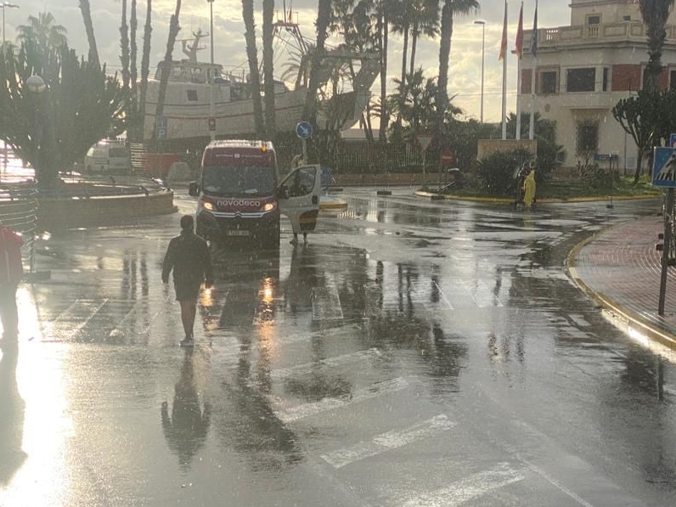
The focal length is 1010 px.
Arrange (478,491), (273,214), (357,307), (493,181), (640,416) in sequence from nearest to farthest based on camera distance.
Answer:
(478,491) < (640,416) < (357,307) < (273,214) < (493,181)

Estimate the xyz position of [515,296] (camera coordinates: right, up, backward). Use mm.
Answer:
(2957, -724, -16914)

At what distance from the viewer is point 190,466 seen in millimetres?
7584

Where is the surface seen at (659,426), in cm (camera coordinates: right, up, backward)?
(287, -154, -902)

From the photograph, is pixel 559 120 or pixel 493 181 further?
pixel 559 120

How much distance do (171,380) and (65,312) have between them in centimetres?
464

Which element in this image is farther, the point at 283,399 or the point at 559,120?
the point at 559,120

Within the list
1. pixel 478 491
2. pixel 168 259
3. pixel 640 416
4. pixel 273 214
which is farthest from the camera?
pixel 273 214

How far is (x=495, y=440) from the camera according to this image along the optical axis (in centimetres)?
844

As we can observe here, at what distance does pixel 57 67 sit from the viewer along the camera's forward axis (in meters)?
35.5

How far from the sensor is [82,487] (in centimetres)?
707

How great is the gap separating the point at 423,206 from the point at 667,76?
115 ft

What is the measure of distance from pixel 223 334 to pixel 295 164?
25475mm

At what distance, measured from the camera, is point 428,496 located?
6.95 m

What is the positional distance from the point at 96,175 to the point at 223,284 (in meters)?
32.5

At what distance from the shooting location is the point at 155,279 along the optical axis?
17983 millimetres

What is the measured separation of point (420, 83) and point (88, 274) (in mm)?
51356

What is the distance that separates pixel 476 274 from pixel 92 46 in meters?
41.7

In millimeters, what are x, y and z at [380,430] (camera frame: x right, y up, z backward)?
(359, -1518, -8646)

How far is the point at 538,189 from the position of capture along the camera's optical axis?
46.0 metres

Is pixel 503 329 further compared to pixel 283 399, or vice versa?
pixel 503 329

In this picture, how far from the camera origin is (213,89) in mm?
63114

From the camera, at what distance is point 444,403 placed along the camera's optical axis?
31.7 feet
